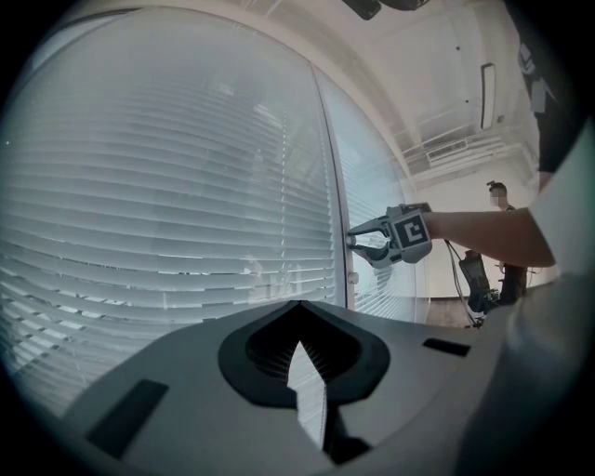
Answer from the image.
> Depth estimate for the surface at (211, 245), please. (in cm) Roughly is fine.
18 centimeters.
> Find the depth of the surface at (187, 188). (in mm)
166 millimeters.
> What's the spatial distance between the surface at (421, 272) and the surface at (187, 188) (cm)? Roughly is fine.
148 centimeters.
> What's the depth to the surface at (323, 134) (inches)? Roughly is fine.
16 inches.
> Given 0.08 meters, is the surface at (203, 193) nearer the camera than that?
No.
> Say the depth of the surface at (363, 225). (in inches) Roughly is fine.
12 inches.
